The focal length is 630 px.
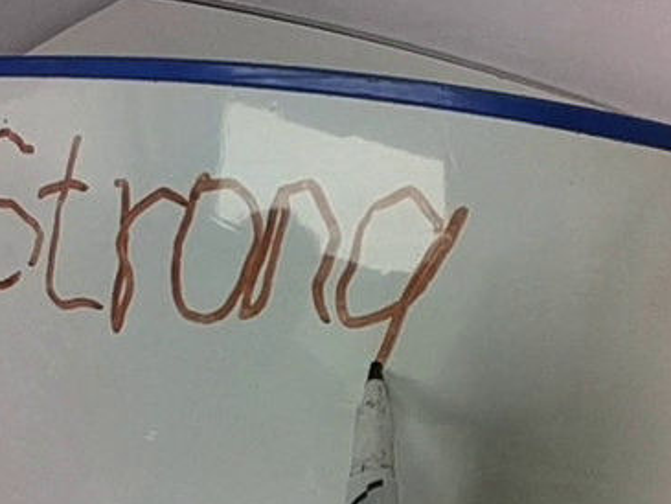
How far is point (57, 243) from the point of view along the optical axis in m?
0.154

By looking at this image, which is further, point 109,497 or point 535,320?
point 109,497

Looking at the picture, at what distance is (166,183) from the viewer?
14.4cm

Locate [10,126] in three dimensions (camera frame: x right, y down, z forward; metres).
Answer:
(-0.085, -0.034, 0.150)

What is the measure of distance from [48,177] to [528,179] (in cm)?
11.5

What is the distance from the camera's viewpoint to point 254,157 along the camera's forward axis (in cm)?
13.8

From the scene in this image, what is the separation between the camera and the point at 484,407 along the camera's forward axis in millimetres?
139

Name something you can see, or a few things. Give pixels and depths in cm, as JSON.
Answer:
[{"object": "board", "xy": [636, 403], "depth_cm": 13.1}, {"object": "white marker", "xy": [370, 484], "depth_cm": 11.1}]

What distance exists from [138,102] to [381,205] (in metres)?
0.061

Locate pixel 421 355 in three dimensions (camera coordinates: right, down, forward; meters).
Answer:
(0.019, 0.023, 0.139)

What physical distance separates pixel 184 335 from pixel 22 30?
2.095 ft

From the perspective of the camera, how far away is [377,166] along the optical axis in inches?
5.21

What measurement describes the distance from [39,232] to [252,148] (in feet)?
0.210

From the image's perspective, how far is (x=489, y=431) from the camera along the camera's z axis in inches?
5.50

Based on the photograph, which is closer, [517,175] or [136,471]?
[517,175]

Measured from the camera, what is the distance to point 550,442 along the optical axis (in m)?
0.137

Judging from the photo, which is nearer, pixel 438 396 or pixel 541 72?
pixel 438 396

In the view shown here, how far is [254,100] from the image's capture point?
0.443 ft
